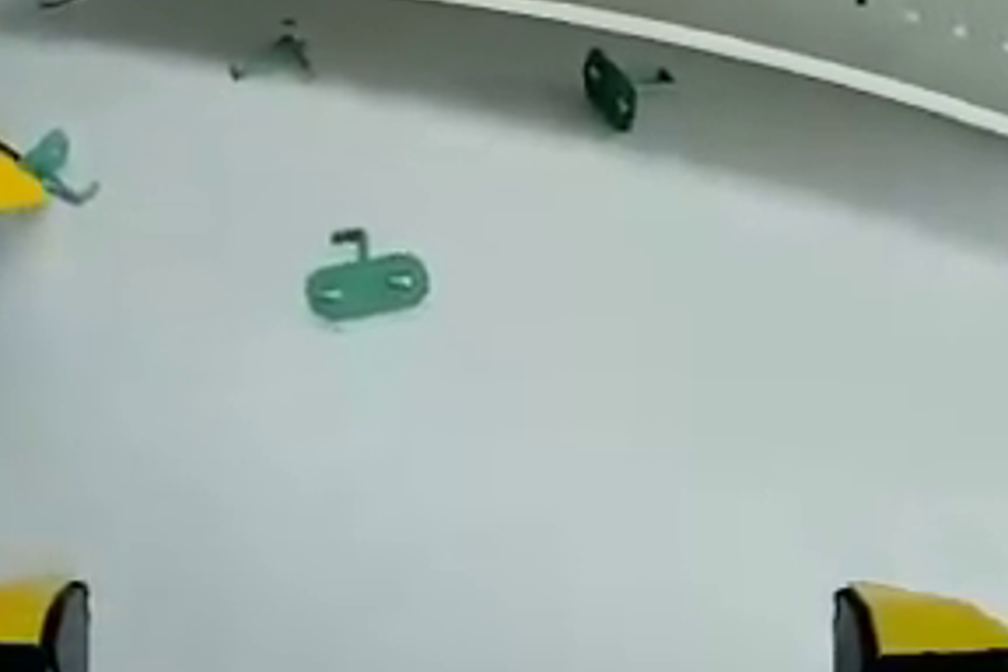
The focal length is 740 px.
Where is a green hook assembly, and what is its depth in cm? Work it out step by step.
Position in the image: (386, 281)
Endpoints: (329, 267), (410, 307)
Size in pixels = sqrt((410 - 329)**2 + (307 - 267)**2) = 90 px
Actual size ~ 3.4 cm
Distance = focal length * actual size / size in pixels = 740 * 3.4 / 90 = 28.0 cm
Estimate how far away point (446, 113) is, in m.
0.343
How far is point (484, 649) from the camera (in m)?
0.195
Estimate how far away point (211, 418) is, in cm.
25.6
